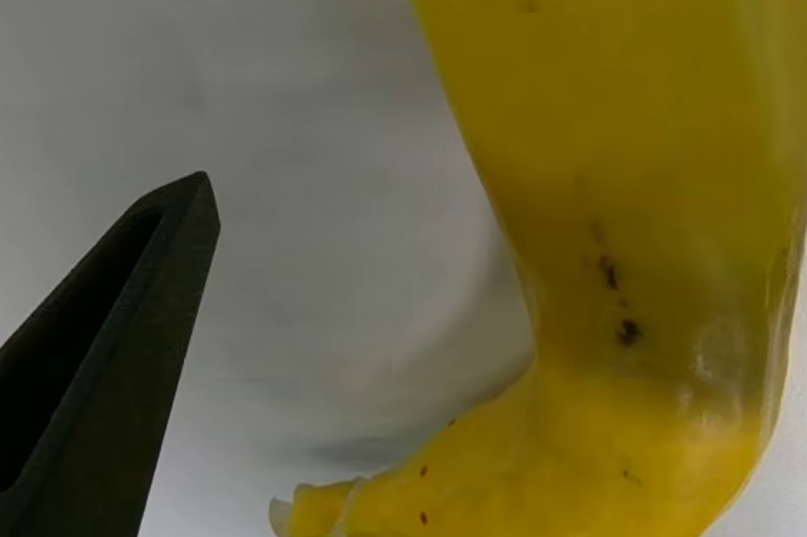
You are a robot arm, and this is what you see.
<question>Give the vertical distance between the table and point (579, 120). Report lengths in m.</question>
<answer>0.031</answer>
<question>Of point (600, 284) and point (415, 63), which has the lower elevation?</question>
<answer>point (415, 63)</answer>
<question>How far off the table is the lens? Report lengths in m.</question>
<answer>0.100</answer>
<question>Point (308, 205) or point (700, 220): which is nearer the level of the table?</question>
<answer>point (308, 205)</answer>
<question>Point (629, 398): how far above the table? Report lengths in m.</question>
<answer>0.035</answer>
